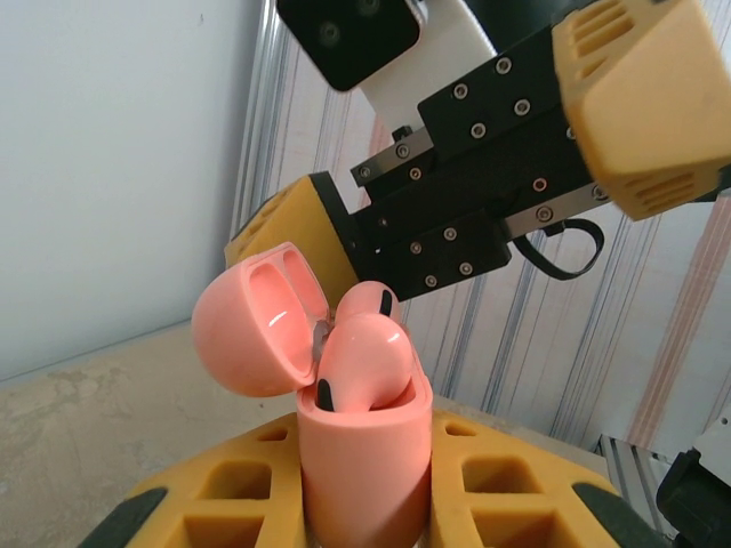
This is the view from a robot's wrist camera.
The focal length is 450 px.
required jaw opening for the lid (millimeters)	22
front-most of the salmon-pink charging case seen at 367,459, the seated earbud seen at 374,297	salmon-pink charging case
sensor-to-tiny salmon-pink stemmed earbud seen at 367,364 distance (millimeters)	67
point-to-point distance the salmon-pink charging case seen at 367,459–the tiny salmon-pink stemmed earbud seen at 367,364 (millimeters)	13
